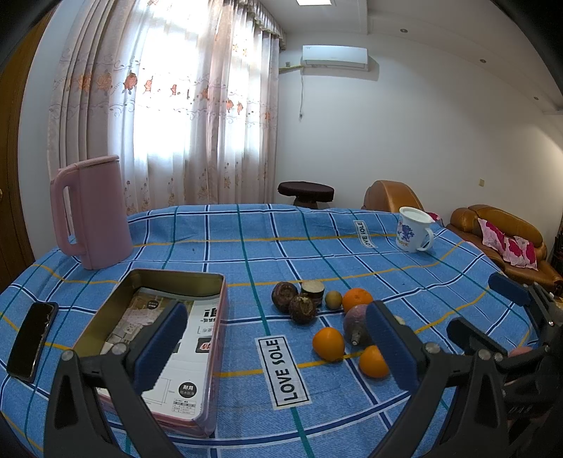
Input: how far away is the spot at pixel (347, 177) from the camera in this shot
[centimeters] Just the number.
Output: 243.1
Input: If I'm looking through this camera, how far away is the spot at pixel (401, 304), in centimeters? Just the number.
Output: 29.5
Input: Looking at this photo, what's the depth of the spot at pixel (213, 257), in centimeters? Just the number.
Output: 41.0
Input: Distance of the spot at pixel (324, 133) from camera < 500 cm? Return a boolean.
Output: true
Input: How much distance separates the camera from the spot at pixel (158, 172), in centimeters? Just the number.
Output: 111.1
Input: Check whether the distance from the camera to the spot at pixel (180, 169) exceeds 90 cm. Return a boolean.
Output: true
